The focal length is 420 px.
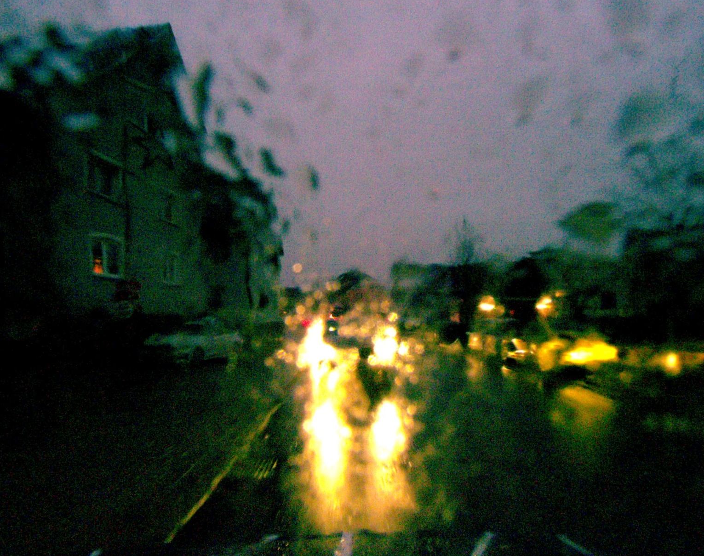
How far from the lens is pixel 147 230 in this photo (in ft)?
46.8

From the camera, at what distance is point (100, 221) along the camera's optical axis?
12117mm

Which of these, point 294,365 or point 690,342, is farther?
point 294,365

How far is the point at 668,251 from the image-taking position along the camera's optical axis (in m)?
8.58

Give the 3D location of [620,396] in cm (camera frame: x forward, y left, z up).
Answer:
(838, -546, -243)

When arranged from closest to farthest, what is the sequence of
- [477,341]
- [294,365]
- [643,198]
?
[643,198] → [294,365] → [477,341]

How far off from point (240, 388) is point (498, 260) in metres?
61.3

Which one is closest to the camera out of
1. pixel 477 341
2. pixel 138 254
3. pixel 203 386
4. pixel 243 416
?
pixel 243 416

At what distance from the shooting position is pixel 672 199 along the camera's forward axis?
8594 mm

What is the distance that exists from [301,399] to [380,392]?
220 cm

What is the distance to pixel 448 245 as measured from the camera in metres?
22.8

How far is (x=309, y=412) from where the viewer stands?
7.48m

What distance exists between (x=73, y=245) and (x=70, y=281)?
38.3 inches

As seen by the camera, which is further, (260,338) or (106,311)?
(260,338)

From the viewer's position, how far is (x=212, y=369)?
13.3m

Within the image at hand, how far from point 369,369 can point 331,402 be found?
2.22 meters

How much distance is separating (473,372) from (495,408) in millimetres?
5385

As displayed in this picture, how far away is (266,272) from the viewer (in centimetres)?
2689

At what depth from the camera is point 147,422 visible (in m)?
6.43

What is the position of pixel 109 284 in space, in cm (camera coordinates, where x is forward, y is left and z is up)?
(1223, 711, -22)

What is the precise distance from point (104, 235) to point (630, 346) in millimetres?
17577

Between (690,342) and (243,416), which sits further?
(690,342)

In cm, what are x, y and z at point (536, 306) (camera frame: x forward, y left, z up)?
(3002, -1317, -214)
